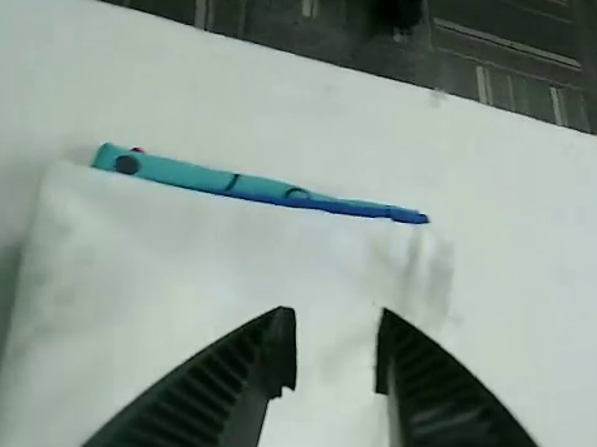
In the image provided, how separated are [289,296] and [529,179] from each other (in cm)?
21.9

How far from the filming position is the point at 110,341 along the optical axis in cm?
19.5

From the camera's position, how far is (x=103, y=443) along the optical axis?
0.289 feet

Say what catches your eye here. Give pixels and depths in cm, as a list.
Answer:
- teal shirt [241,182]: 26.5 cm
- folded white shirt [166,297]: 20.9 cm

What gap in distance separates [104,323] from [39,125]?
0.465ft

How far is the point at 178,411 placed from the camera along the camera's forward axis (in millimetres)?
96

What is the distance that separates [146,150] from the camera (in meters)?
0.30

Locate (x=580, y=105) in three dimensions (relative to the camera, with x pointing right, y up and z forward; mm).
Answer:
(730, 306, 1450)

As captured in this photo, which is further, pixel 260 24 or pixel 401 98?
pixel 260 24

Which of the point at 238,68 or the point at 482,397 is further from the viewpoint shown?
the point at 238,68

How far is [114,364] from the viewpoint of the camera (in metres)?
0.19

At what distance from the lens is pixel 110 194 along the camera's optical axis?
22.0 centimetres

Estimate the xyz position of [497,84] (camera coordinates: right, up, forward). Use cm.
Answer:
(49.2, 34.4, 139.3)

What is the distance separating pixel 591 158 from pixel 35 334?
37.0 centimetres

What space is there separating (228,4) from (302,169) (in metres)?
1.05

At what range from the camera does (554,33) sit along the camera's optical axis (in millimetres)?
1520

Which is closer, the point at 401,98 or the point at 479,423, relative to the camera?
the point at 479,423

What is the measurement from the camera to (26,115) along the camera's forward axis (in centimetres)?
29.3
